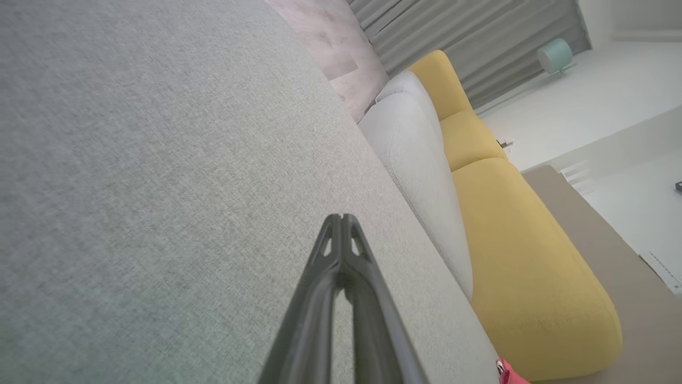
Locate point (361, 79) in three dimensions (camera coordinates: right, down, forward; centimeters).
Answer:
(16.9, -100.6, 209.9)

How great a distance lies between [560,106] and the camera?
214.5 cm

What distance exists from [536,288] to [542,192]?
1.003 meters

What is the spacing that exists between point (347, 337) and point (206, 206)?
134 millimetres

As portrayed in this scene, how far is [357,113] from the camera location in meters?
1.670

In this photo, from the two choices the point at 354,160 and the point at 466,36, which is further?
the point at 466,36

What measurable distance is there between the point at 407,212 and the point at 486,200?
0.989 metres

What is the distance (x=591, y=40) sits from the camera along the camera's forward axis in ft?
8.802

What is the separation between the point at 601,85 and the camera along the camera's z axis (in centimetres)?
202.5

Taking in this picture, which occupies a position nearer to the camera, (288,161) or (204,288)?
(204,288)

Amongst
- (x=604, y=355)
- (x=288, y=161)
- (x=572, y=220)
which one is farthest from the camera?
(x=572, y=220)

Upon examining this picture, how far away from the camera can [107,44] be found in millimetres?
138

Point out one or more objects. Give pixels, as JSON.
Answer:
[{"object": "garment", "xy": [509, 374]}]

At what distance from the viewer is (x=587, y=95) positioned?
6.656 ft

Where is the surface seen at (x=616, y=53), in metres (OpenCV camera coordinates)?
(2.644, -1.436, 2.300)

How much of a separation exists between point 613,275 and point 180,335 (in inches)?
54.23

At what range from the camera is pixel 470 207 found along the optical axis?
1.250 metres

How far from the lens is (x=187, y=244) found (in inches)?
5.21
